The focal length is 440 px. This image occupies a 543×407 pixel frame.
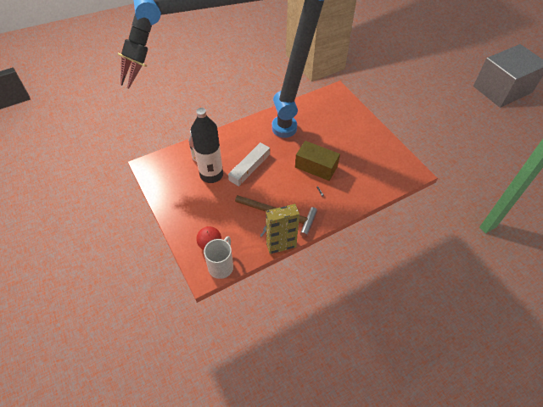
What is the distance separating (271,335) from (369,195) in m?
0.927

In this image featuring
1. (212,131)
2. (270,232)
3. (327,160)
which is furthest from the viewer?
(327,160)

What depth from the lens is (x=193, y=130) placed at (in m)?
1.430

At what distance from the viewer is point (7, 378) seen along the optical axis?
2010mm

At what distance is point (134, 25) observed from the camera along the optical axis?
137.2 centimetres

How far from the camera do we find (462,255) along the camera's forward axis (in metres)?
2.390

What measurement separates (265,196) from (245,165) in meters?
0.138

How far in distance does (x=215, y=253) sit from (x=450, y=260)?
1.490 m

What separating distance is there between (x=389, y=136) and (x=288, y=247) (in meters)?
0.659

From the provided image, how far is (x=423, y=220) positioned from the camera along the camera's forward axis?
2.520m

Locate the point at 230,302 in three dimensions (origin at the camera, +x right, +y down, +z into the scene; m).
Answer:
(-0.207, 0.497, 2.229)

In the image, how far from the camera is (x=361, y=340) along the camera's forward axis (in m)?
2.119

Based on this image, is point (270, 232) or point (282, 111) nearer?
point (270, 232)

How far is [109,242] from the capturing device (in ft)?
7.959

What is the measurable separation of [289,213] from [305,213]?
247 millimetres

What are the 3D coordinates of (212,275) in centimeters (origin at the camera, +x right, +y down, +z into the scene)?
(-18.6, 22.9, 139.6)

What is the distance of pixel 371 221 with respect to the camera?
2.515 m

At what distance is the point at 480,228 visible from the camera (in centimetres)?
248.4

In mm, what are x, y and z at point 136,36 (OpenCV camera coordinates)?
(-421, -519, 1378)

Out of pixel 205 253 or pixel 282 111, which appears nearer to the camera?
pixel 205 253

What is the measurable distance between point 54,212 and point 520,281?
2.573m

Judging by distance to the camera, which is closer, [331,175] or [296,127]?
[331,175]

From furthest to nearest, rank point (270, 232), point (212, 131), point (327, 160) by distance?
point (327, 160) → point (212, 131) → point (270, 232)
